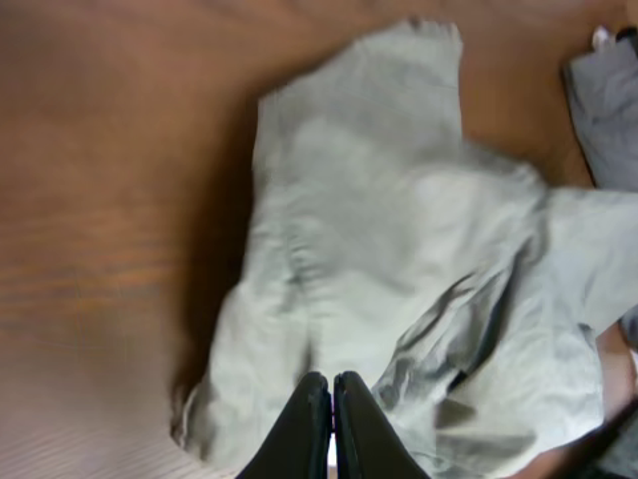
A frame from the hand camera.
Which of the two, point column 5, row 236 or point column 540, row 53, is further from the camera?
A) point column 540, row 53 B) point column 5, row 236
A
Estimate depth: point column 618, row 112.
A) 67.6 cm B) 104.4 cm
A
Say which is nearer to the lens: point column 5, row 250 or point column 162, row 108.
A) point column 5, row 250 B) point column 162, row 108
A
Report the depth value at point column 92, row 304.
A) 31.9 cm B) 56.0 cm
A
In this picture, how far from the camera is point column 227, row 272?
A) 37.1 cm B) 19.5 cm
A
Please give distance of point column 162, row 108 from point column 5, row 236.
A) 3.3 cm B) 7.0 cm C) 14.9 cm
C
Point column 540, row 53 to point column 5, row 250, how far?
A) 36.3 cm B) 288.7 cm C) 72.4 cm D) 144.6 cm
C
